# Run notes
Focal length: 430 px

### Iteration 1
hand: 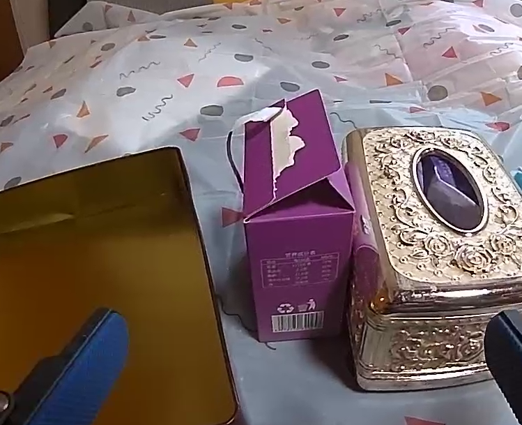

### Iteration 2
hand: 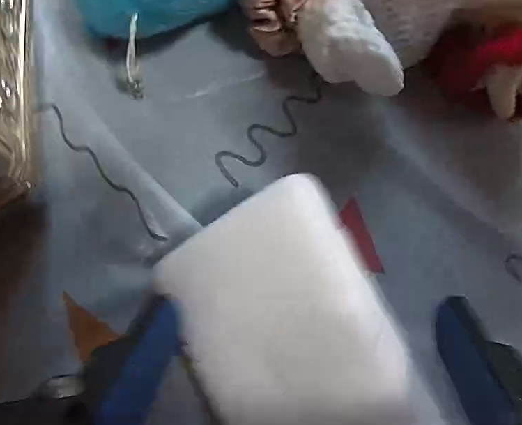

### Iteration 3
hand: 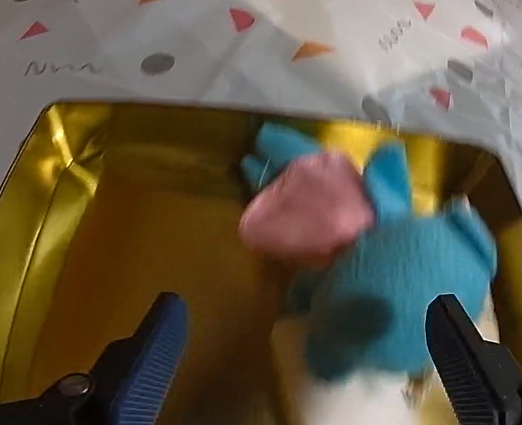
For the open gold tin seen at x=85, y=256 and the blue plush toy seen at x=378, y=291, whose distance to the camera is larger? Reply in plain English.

The more distant is the open gold tin.

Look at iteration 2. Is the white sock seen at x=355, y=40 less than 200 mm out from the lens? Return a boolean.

true

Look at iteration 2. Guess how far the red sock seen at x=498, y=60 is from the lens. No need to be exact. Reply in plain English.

135 mm, roughly.

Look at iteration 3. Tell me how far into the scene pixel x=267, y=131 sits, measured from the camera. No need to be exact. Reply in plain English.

It's 229 mm away.

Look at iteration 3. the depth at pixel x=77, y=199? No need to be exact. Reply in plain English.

I'd say 246 mm.

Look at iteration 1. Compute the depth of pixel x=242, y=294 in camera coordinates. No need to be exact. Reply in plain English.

Roughly 327 mm.

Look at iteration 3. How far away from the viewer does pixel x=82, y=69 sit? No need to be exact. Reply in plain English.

Approximately 307 mm.

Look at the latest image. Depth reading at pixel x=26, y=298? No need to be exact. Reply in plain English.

Roughly 206 mm from the viewpoint.

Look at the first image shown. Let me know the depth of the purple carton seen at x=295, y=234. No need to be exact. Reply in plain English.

About 224 mm.

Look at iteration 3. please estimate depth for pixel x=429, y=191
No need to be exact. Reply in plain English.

The depth is 259 mm.

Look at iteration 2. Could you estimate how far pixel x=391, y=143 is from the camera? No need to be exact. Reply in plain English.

That's 162 mm.

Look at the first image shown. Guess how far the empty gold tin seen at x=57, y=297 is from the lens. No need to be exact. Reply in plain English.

Somewhere near 338 mm.

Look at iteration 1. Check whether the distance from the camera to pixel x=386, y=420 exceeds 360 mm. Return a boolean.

false

